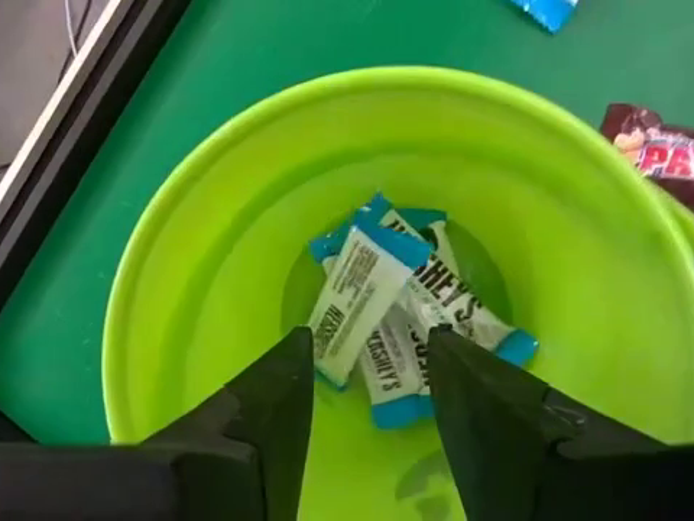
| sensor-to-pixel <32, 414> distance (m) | 0.239 |
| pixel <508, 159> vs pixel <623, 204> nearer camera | pixel <623, 204> |
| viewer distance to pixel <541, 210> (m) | 0.141 |
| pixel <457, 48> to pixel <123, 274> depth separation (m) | 0.094 |
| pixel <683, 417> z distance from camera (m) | 0.106 |
